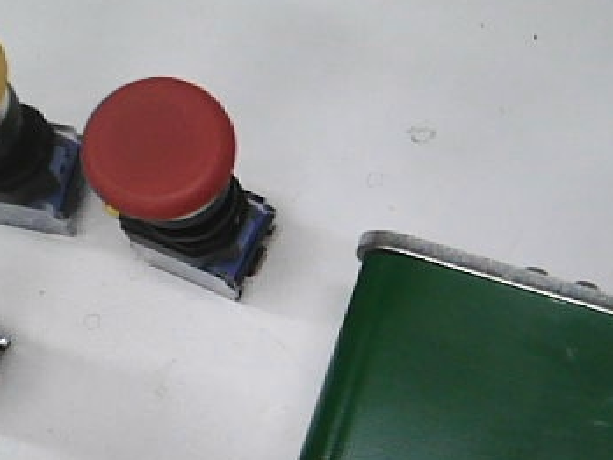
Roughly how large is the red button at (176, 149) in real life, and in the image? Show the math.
Actual size ≈ 3.7 cm
Endpoints: (83, 149), (236, 149)
Size in the image = 236 − 83 = 153 px
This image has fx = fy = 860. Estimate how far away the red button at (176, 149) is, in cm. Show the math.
Distance = focal length × actual size / size in the image = 860 × 3.7 / 153 = 20.8 cm
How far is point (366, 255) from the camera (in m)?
0.222
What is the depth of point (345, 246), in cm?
29.1
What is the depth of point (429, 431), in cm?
20.7
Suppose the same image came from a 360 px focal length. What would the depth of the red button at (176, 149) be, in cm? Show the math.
Distance = focal length × actual size / size in the image = 360 × 3.7 / 153 = 8.7 cm
